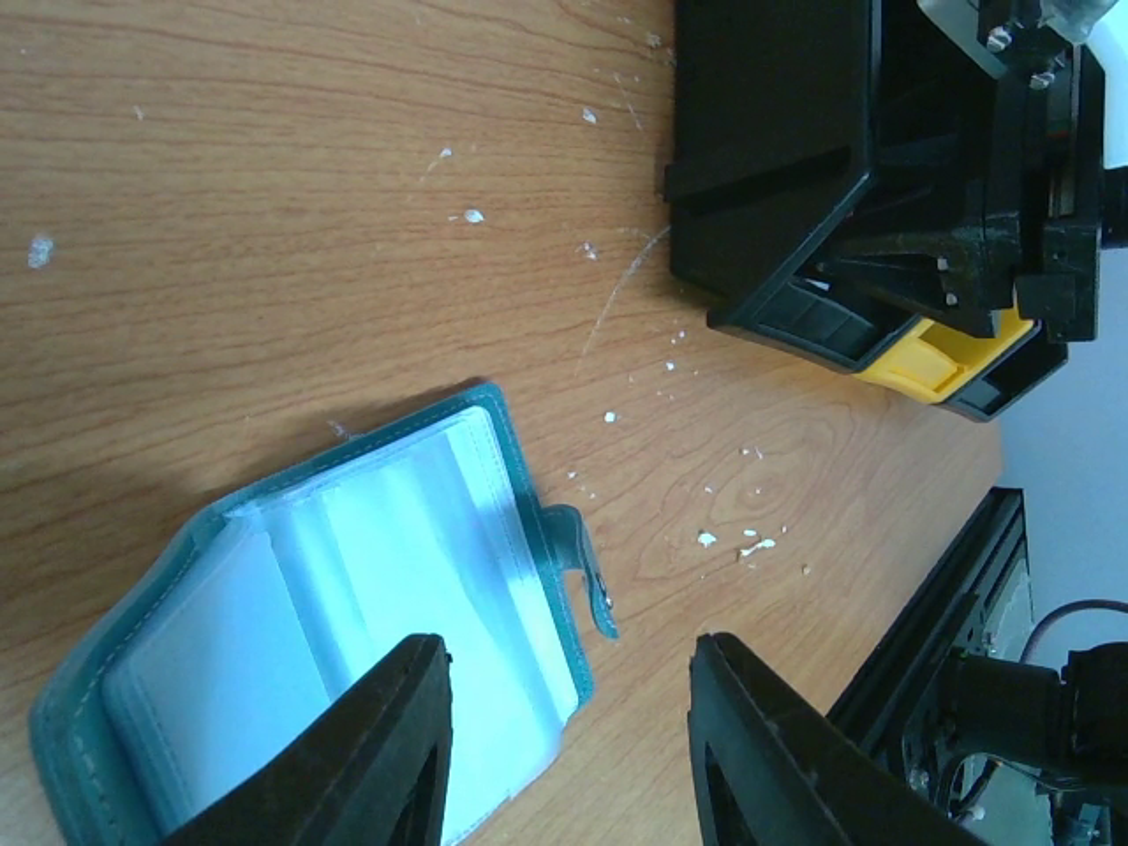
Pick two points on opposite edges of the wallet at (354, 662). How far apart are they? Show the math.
Real size ≈ 12.7 cm
Endpoints: (52, 802), (593, 552)
Size in pixels = √((593 - 52)² + (802 - 552)²) = 596 px
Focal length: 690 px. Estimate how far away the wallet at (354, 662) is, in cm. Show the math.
Depth = focal length · real size / size in pixels = 690 · 12.7 / 596 = 14.7 cm
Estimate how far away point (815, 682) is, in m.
0.34
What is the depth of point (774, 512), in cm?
31.6
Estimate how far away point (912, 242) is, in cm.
22.0
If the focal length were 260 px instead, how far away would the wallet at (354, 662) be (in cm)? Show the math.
Depth = focal length · real size / size in pixels = 260 · 12.7 / 596 = 5.5 cm
